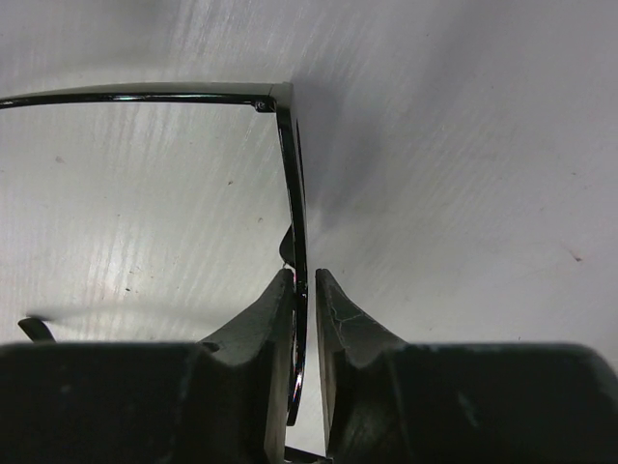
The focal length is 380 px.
[request] Pixel column 602, row 353 further away than pixel column 309, row 92?
[reply] Yes
[request] Report the point-to-point distance between pixel column 309, row 92 and pixel column 81, row 255.
[reply] ~0.131m
[request] Between pixel column 514, row 283 and pixel column 602, row 353, what's the distance?
[reply] ~0.077m
[request] How far does pixel column 108, row 216 lie from the point of view of this shot?
[reply] ~0.165m
[request] Of pixel column 514, row 283 and pixel column 157, row 116, which one is farther from the camera?
[reply] Pixel column 514, row 283
[request] Estimate how far from the lens pixel column 81, row 255 is.
[reply] ~0.177m
